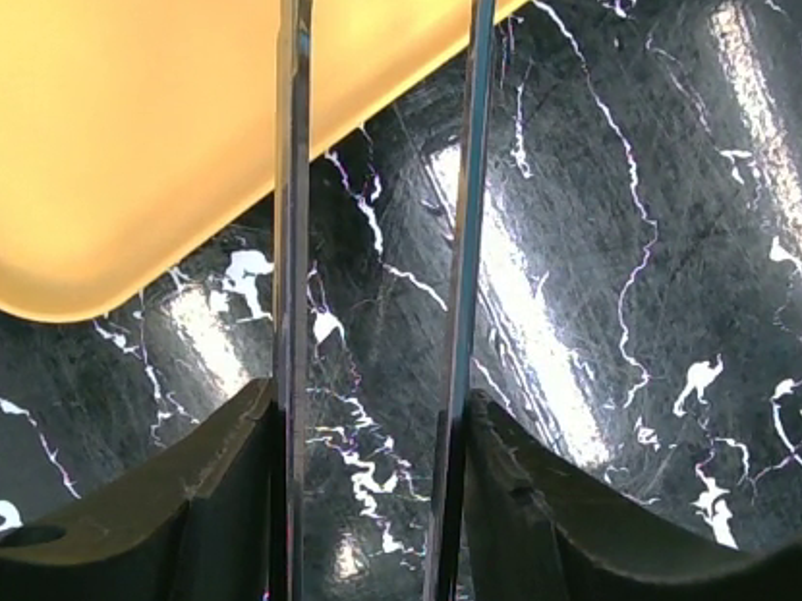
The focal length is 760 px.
How far left/right must the TCP travel to sit in line with the tray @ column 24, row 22 (inches)? Use signs: + is right. -3.9
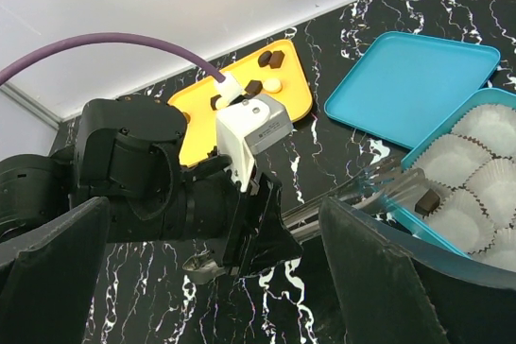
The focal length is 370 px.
How far left/right must the TCP travel to sit in line with the chocolate @ column 428, row 201 (inches)? Count right as positive. 9.8
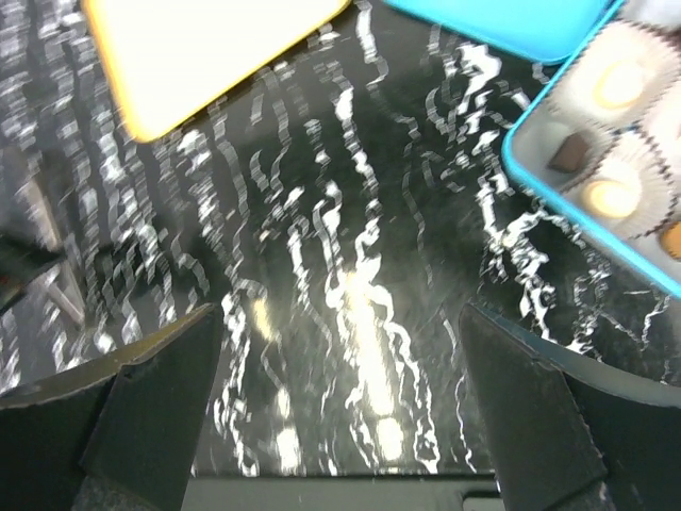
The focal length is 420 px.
How far left/right must the TCP travel to sit in line with the teal lid (inches)? Use signs: + is right. 6.3
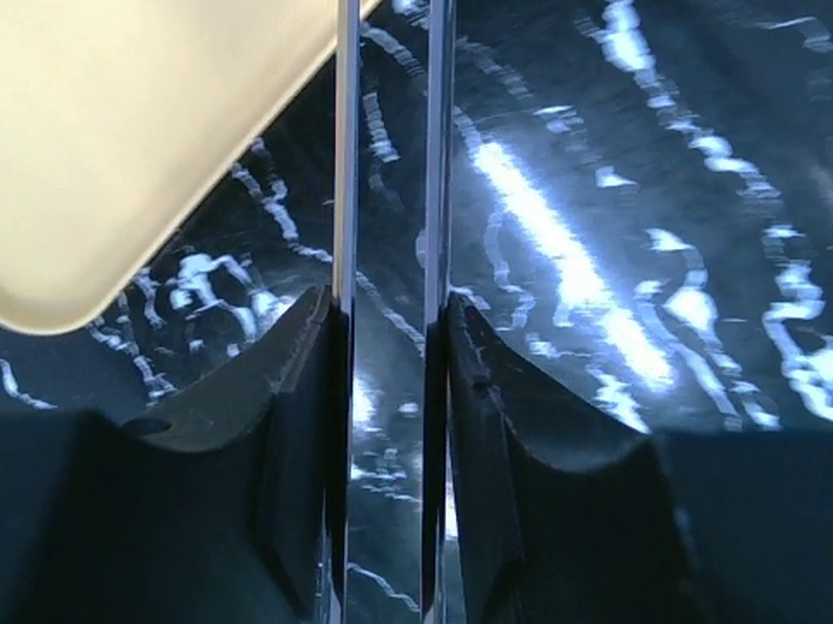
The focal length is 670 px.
How far left/right must the TCP travel to sit in line with the orange tray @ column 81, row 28 (inches)? Count right as positive. -4.7
